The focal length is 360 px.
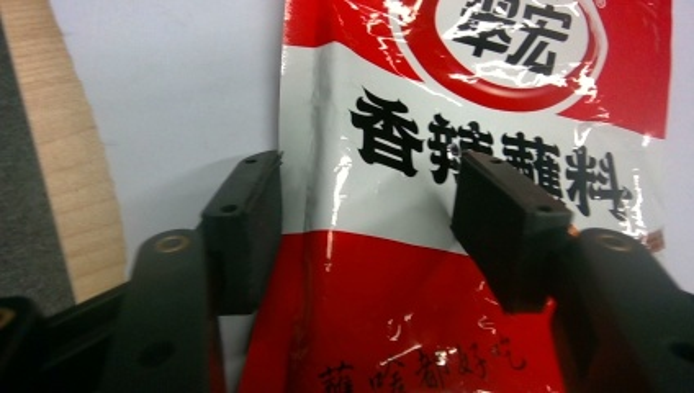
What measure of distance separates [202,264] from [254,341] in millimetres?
38

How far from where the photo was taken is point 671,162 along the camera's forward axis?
0.15 meters

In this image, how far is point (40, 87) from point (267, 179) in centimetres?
7.8

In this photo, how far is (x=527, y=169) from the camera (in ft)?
0.40

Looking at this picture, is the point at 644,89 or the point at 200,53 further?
the point at 644,89

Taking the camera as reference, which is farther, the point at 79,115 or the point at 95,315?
the point at 79,115

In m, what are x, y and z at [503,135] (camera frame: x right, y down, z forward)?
(0.055, -0.022, 0.124)

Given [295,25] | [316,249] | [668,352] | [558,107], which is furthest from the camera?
[558,107]

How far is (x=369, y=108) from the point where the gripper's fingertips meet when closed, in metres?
0.02

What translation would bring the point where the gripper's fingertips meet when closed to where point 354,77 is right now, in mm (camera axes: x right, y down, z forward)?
(-2, -32, 3)

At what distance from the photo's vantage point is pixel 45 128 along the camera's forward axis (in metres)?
0.10

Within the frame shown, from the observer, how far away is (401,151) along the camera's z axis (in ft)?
0.35

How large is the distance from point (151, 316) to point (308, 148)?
2.46 inches

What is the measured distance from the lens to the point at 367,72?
11.3 centimetres

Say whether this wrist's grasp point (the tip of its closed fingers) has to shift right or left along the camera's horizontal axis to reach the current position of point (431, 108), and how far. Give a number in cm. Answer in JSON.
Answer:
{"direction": "right", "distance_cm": 2.3}

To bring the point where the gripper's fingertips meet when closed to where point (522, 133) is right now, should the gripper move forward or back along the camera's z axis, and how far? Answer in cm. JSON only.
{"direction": "forward", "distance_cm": 1.8}

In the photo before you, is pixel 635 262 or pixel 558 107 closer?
pixel 635 262

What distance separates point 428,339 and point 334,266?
30 mm

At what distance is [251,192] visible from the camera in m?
0.07

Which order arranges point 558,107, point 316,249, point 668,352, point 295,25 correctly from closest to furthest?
point 668,352, point 316,249, point 295,25, point 558,107

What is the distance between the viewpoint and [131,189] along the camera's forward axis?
3.78 inches

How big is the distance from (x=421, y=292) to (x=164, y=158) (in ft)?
0.26

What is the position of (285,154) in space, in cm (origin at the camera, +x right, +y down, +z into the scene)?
(-1.8, -1.2, 10.4)

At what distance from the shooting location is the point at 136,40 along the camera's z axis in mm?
104

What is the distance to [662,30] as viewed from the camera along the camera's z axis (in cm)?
14.7

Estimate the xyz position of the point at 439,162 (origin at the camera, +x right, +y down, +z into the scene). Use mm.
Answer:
(29, -11, 111)
